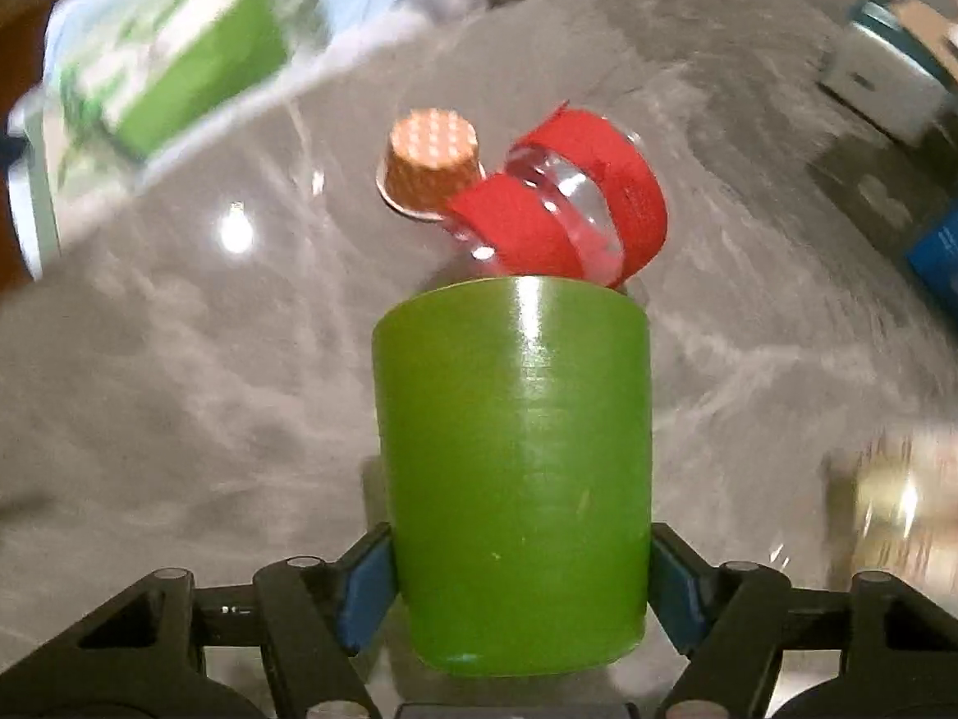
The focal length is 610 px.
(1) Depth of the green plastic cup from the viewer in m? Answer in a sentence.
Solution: From where the picture was taken, the green plastic cup is about 0.114 meters away.
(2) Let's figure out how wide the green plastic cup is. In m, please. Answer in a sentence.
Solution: Edge to edge, the green plastic cup spans 0.055 meters.
